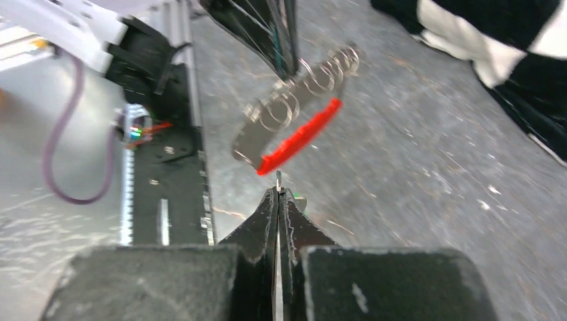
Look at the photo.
The depth of point [521, 289] is 29.8 cm.
From where the picture was taken, point [195, 83] is about 51.2 cm away.
Point [323, 210] has a depth from the camera of 37.1 cm.
With point [262, 83] set to zero depth, point [35, 76] sits at 11.0 cm.
Measured from the camera, point [343, 57] is 23.9 cm away.
